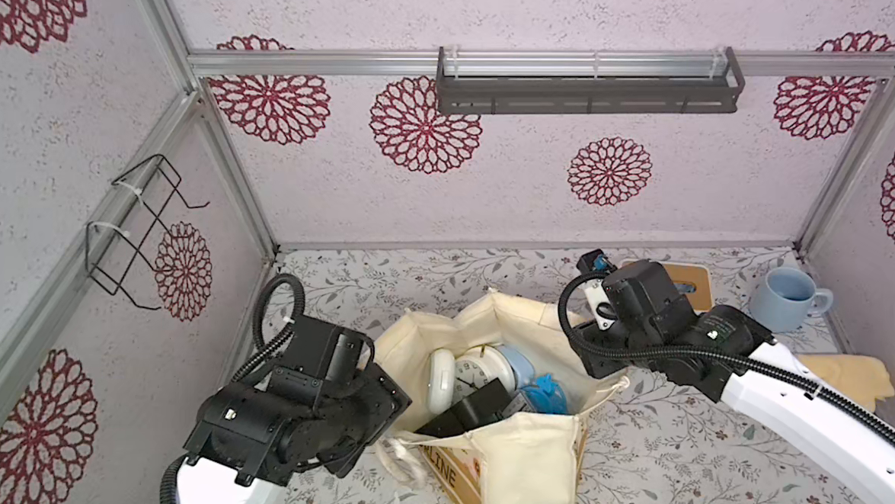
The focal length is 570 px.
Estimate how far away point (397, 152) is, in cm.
110.1
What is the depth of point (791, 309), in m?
1.078
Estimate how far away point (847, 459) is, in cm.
46.2
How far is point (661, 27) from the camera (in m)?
0.916
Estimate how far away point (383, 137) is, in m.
1.072
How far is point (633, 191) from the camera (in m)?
1.185
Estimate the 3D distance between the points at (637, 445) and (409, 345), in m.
0.428
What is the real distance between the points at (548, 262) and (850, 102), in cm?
62.8
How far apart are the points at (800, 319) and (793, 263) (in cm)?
17.2
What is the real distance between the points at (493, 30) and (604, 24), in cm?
18.0
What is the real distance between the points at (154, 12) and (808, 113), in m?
1.105
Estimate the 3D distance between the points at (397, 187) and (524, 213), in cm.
27.2
